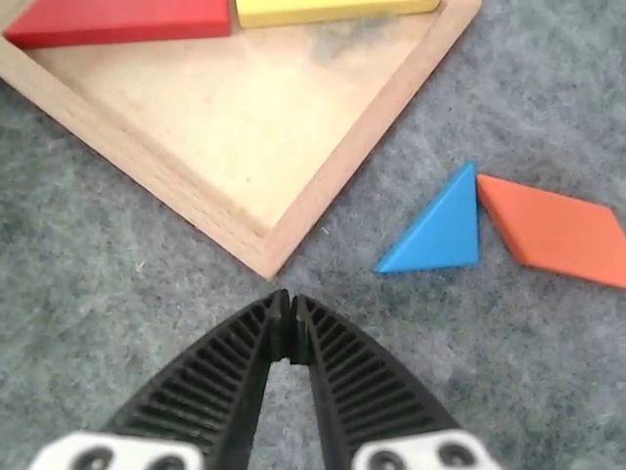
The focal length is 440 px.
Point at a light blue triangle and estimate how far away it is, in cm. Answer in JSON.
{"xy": [441, 236], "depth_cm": 14.8}
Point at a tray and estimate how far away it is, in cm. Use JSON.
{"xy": [334, 187], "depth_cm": 14.6}
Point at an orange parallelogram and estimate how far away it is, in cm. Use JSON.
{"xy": [553, 230], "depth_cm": 15.0}
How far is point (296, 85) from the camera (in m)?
0.153
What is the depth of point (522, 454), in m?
0.152
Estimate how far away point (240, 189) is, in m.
0.149
